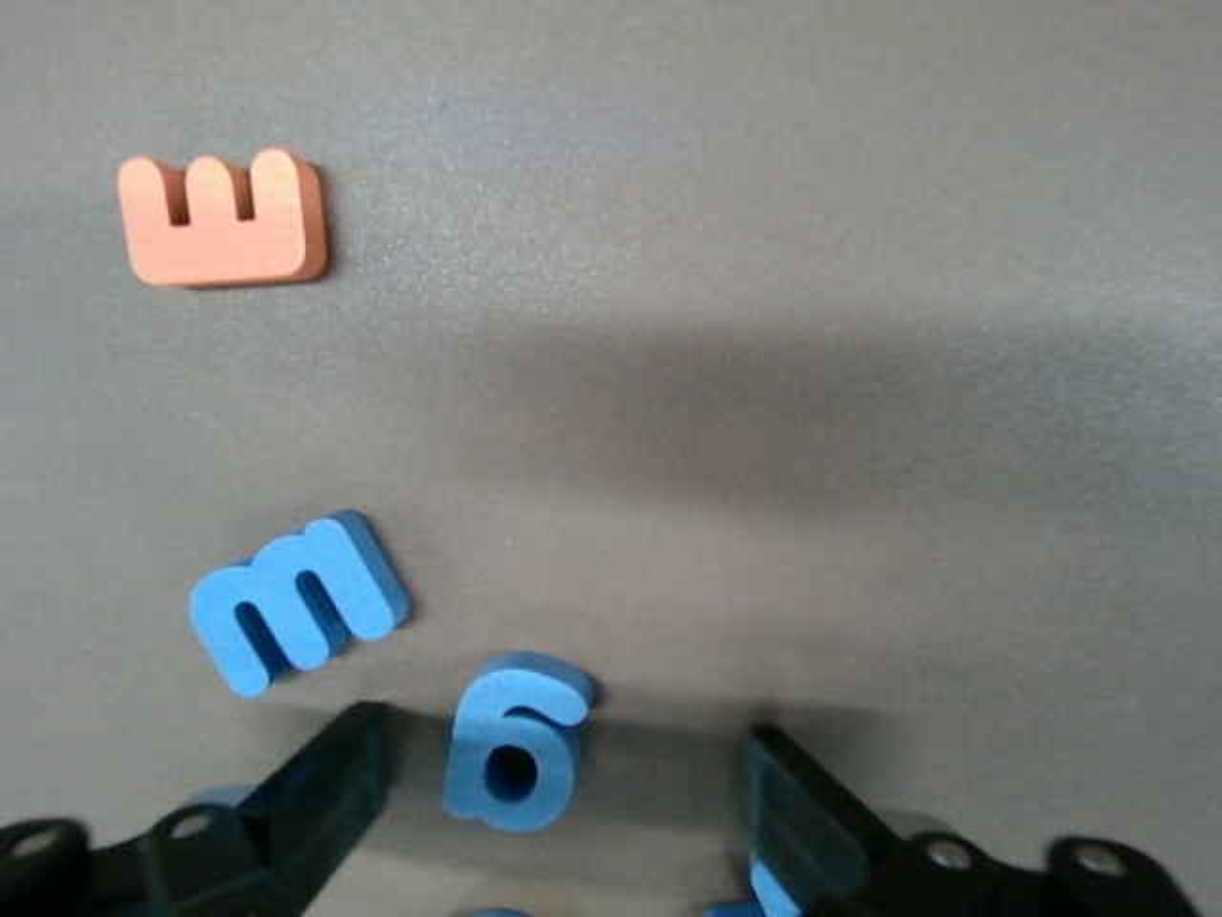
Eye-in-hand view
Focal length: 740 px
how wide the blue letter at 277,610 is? It measures about 24 millimetres.
